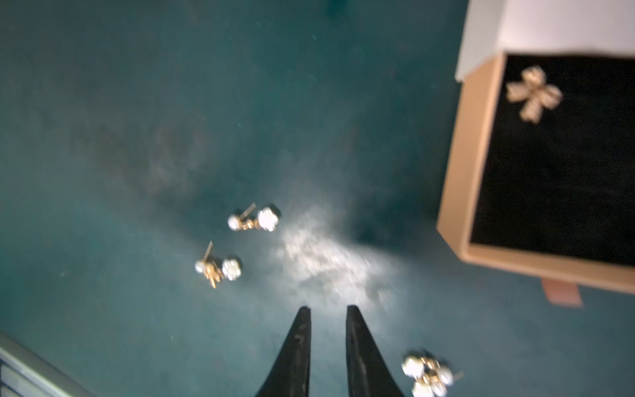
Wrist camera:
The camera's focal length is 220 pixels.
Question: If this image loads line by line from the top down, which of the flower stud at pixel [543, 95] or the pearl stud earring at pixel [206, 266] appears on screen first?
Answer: the flower stud

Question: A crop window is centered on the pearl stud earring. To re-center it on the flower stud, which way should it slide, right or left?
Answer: right

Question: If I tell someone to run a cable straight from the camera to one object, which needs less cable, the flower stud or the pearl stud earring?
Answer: the flower stud

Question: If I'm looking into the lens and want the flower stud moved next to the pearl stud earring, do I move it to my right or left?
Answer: right

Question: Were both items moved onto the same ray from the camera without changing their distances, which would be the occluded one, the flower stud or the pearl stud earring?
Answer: the pearl stud earring

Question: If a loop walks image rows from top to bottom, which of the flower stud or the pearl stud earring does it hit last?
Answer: the pearl stud earring

